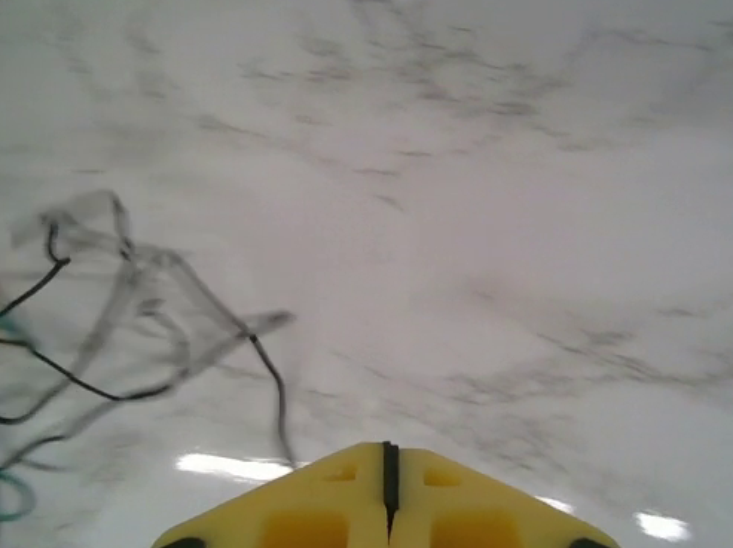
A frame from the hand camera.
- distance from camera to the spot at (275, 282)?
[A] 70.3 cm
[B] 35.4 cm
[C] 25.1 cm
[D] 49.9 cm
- C
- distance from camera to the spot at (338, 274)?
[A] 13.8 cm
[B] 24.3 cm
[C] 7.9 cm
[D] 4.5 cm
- B
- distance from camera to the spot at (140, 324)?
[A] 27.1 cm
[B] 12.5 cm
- A
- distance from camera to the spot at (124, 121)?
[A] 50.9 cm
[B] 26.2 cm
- B
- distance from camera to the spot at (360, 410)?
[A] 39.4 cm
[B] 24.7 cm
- B
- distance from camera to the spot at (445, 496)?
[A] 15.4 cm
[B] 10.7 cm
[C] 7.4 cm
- C
